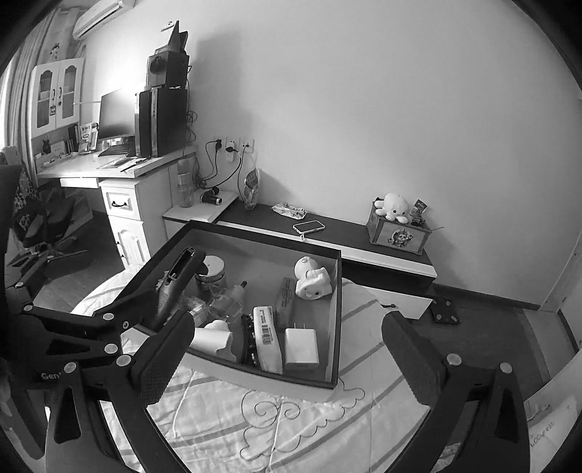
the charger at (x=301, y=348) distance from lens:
0.244 metres
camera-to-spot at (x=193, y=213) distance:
1.078 metres
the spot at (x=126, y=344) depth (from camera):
0.223 metres
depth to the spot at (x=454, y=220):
1.130 metres
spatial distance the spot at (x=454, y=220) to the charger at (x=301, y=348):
1.414 metres
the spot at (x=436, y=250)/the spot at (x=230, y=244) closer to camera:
the spot at (x=230, y=244)
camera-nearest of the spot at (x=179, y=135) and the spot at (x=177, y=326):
the spot at (x=177, y=326)
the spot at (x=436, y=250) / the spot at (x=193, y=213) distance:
1.517 metres
